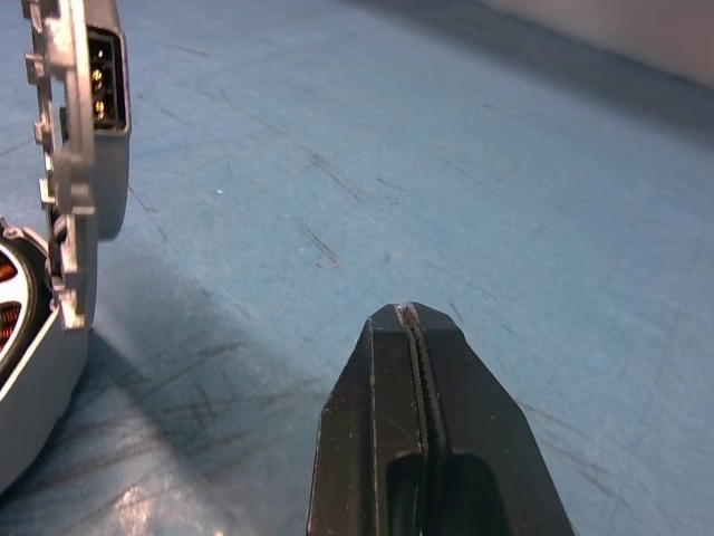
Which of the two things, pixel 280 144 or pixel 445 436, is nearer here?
pixel 445 436

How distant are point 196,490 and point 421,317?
0.276 feet

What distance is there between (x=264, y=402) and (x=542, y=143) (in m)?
0.270

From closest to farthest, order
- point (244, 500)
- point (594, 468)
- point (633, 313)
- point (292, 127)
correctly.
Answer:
1. point (244, 500)
2. point (594, 468)
3. point (633, 313)
4. point (292, 127)

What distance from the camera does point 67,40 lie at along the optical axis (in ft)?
0.243

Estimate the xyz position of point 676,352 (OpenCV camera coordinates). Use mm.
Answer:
(140, 36, 188)

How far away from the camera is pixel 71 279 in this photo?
0.277ft

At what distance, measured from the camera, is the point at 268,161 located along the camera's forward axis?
0.244 m

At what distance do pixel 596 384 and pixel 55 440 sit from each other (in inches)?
7.32

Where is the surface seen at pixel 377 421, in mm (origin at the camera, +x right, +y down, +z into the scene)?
(4, 22, 63)

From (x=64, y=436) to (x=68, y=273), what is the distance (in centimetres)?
7.2

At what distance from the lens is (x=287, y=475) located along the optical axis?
128 mm

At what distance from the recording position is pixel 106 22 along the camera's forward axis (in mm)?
80

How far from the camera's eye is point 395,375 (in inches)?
2.79

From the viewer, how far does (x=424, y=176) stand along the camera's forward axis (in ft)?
0.833

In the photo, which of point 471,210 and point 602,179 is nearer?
point 471,210

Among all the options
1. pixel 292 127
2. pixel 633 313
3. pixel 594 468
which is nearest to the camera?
pixel 594 468

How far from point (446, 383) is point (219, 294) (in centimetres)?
12.2

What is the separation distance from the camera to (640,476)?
14.6 centimetres

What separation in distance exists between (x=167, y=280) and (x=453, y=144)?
0.662 feet

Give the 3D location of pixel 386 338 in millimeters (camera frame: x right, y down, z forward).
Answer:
(6, 13, 80)

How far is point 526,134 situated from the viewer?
0.318 metres

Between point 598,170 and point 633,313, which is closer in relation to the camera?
point 633,313
